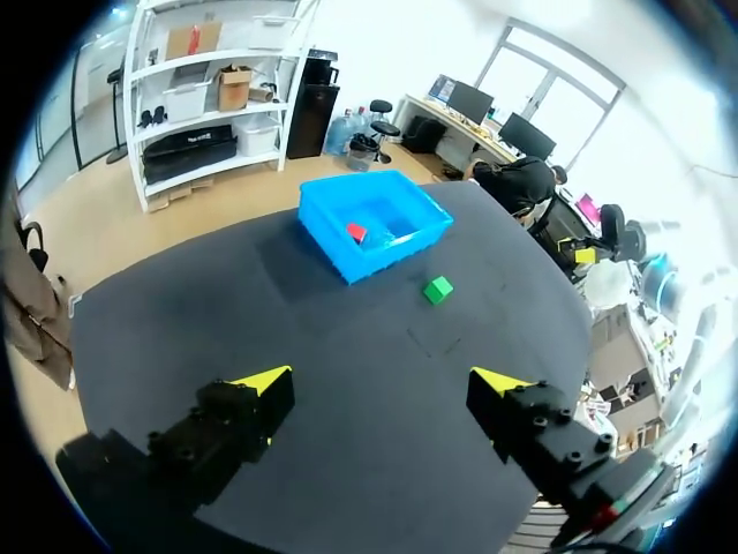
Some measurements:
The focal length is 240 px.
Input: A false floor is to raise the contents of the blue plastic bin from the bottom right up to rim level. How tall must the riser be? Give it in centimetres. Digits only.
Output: 6.8
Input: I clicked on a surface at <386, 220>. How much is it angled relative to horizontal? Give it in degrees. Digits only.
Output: 2
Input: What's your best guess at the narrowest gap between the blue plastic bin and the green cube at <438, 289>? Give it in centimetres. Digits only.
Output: 5.4
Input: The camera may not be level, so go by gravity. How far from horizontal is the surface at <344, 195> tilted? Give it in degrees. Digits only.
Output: 84
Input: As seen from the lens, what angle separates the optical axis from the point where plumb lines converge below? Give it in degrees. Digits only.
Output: 42
